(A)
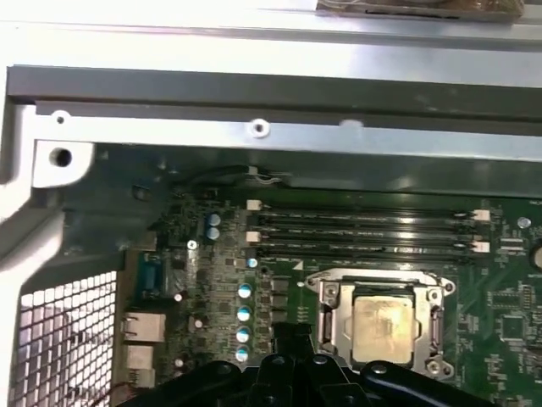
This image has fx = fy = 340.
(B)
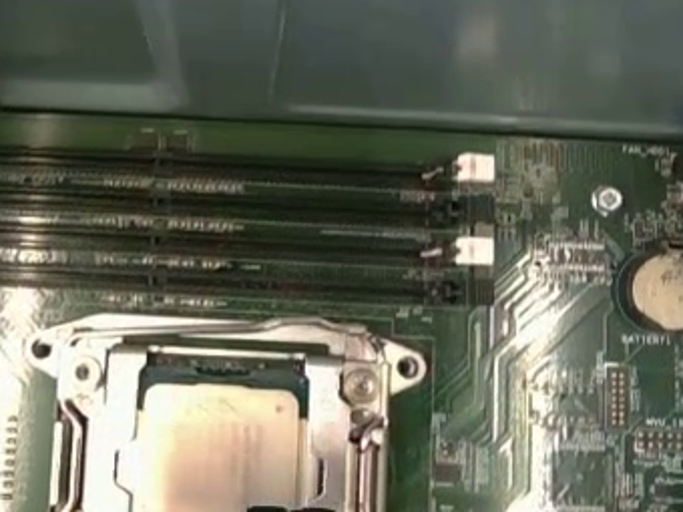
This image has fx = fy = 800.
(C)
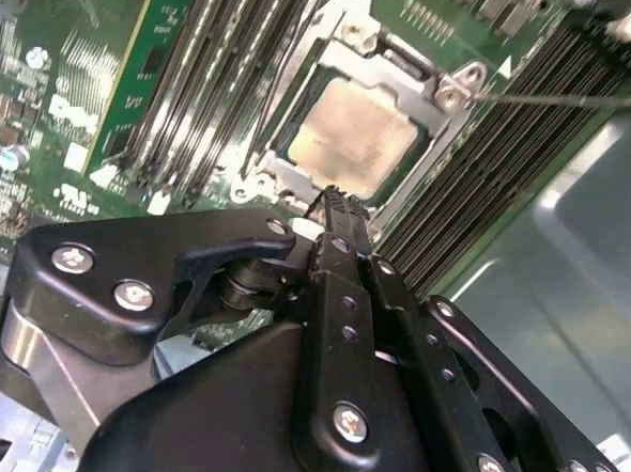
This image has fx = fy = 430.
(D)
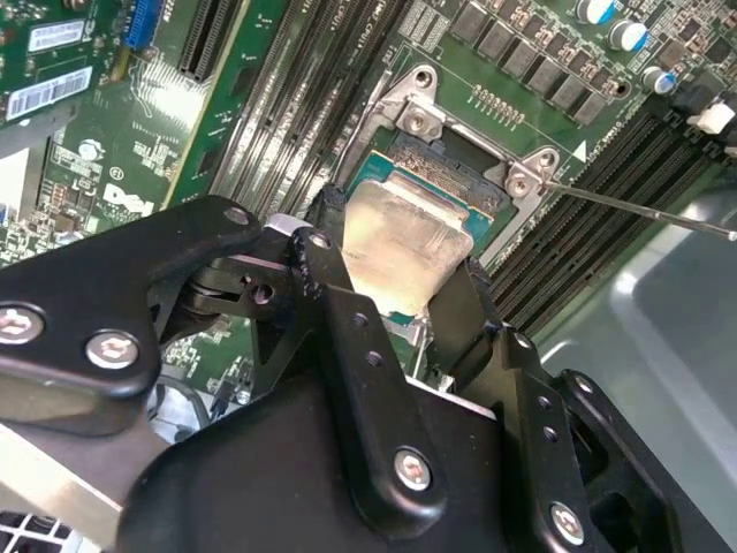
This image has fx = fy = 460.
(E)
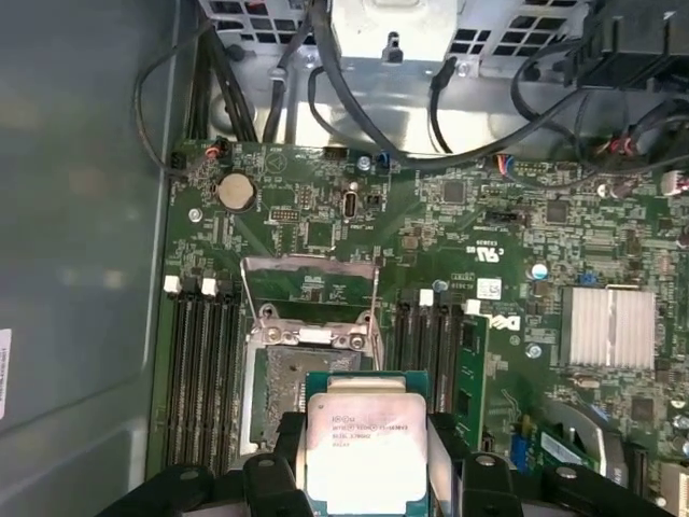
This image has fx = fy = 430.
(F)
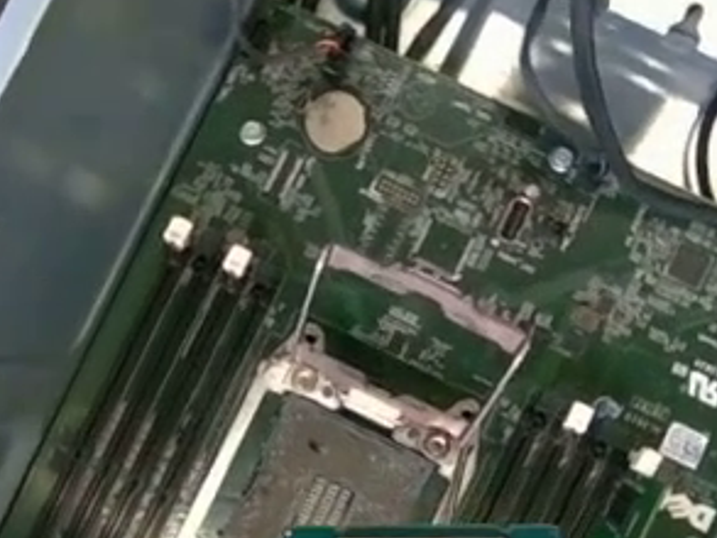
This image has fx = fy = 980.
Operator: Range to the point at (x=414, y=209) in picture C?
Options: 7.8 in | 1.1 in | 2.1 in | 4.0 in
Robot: 7.8 in
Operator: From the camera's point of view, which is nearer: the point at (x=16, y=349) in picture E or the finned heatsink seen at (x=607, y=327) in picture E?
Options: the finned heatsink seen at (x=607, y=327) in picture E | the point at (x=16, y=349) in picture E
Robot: the point at (x=16, y=349) in picture E
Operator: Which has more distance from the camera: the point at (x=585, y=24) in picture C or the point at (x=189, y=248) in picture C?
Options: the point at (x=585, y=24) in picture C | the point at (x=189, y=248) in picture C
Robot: the point at (x=585, y=24) in picture C
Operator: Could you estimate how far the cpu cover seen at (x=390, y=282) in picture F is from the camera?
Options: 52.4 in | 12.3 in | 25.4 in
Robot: 12.3 in
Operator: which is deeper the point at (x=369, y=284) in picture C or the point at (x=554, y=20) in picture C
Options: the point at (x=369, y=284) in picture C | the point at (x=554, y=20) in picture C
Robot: the point at (x=554, y=20) in picture C
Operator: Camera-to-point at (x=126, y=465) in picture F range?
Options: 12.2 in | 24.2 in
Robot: 12.2 in
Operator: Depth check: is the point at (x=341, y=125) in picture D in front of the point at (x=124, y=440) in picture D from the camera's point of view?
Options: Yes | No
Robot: No
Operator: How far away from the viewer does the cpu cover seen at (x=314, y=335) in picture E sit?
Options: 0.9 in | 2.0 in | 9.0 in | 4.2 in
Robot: 9.0 in
